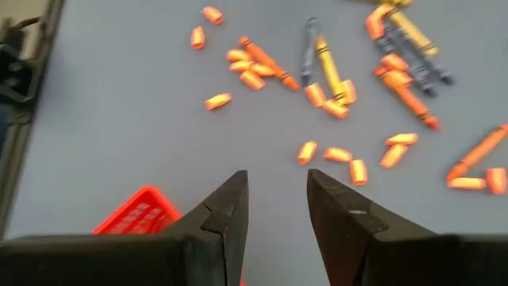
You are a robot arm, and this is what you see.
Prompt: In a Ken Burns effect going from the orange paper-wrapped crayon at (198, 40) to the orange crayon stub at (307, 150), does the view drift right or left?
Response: right

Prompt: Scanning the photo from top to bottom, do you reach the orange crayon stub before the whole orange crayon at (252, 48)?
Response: no

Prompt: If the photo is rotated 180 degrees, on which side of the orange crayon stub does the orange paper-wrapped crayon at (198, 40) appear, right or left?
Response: right

